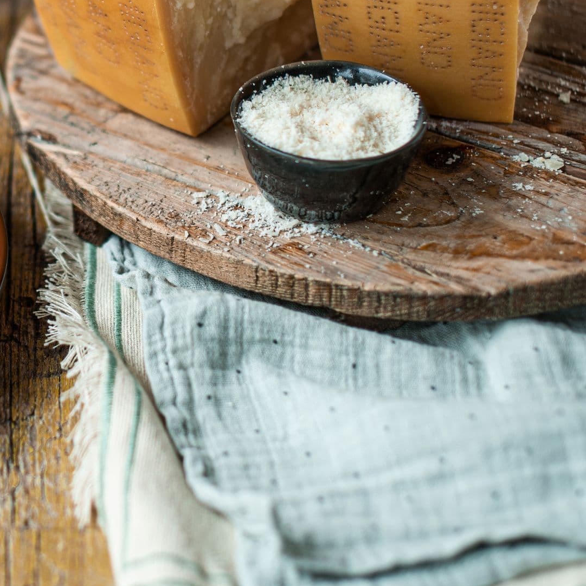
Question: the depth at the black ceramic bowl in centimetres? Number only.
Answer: 70.0

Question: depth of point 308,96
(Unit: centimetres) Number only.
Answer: 73.6

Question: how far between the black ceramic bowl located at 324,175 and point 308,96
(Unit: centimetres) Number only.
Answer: 4.7

